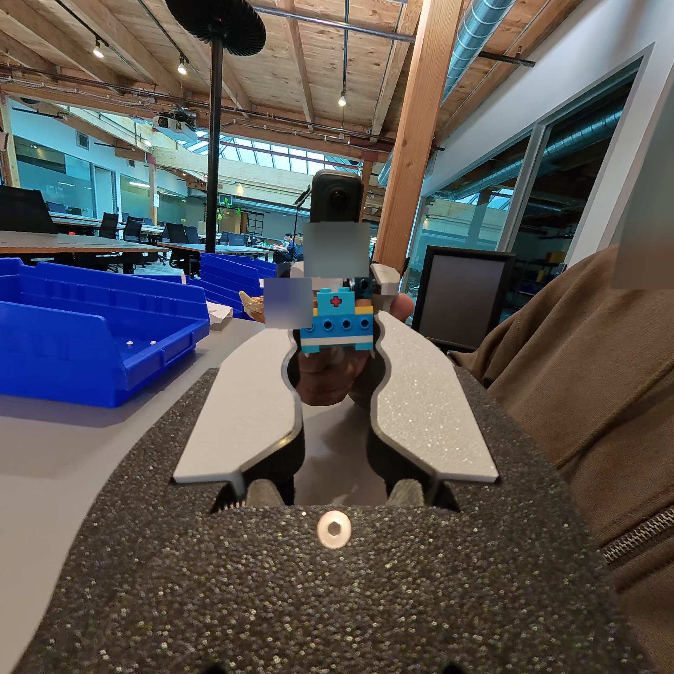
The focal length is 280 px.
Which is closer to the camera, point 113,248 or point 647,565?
point 647,565

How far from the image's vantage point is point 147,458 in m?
0.065

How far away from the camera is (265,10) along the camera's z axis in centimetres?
253.9

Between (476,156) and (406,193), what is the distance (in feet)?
9.326

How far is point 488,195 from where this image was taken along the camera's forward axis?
3835 millimetres

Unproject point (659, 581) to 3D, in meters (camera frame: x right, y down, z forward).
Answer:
(0.163, 0.124, 0.143)

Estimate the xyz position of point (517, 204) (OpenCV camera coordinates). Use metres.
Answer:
(1.727, -1.268, 2.699)

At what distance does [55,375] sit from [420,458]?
0.364 meters

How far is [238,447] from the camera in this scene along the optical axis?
68mm

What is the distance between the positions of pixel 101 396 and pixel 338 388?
0.249 m

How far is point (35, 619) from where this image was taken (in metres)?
0.139

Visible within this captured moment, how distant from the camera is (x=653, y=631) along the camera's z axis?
0.444 ft

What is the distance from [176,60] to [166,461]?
652.9 centimetres

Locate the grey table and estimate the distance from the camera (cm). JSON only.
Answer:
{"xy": [54, 474], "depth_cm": 21.3}

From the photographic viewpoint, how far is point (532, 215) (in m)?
4.500

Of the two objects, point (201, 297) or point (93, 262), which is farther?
point (93, 262)

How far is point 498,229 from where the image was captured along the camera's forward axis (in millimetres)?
3308

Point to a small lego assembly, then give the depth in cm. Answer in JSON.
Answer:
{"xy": [337, 326], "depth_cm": 12.3}

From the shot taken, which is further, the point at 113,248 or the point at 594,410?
the point at 113,248

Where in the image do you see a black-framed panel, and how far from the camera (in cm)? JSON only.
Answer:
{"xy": [463, 299], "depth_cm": 86.3}
